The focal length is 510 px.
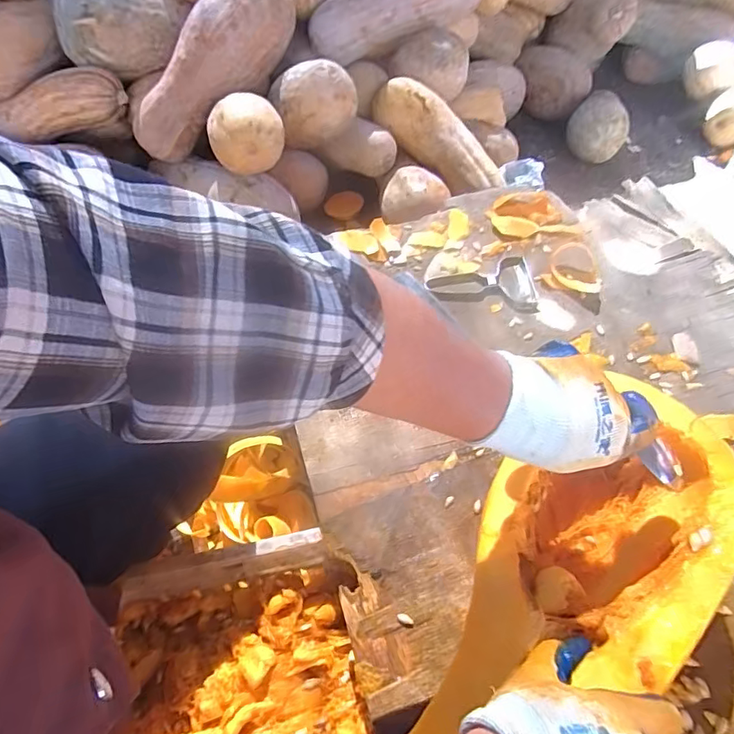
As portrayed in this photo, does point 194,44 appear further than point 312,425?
Yes

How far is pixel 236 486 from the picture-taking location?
28.77 inches

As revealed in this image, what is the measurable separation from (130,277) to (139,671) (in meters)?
0.480

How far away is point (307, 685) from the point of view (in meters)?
0.486

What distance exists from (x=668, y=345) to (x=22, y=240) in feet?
2.272

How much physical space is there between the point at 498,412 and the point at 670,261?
55.6cm

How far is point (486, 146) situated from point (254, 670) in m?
1.250

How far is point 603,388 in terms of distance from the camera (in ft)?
1.199

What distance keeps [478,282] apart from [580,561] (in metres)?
0.399

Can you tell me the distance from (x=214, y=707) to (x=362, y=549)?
0.202 metres

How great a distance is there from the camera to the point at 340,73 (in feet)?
3.543

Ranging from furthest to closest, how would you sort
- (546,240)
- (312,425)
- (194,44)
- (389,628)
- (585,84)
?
1. (585,84)
2. (194,44)
3. (546,240)
4. (312,425)
5. (389,628)

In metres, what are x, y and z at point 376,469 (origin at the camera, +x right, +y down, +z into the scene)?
(0.010, 0.113, 0.551)

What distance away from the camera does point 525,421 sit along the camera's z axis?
1.127 ft

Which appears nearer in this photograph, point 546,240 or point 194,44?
point 546,240

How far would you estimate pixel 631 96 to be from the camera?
71.31 inches

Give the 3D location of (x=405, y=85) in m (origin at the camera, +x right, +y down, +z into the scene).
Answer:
(0.085, -0.648, 1.228)

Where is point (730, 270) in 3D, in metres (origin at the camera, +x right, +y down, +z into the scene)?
(0.481, -0.125, 0.710)

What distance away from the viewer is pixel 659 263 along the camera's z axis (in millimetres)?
739

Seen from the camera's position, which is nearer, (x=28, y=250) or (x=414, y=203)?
(x=28, y=250)

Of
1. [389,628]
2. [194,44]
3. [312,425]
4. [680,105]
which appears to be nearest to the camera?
[389,628]

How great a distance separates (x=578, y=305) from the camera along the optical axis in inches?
27.59

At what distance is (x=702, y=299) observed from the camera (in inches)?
27.25
